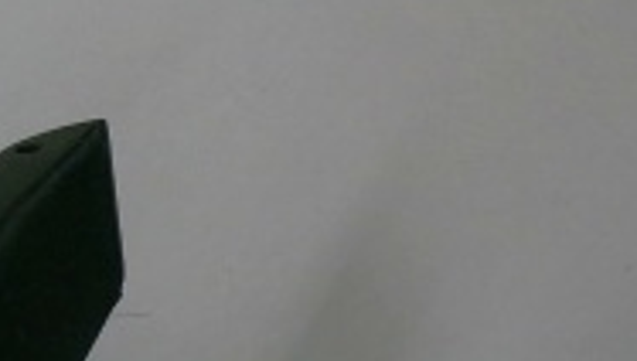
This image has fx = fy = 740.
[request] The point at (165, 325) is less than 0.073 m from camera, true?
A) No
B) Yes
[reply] A
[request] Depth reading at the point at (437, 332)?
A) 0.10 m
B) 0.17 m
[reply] B
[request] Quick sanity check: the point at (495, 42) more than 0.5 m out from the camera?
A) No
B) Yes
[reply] A
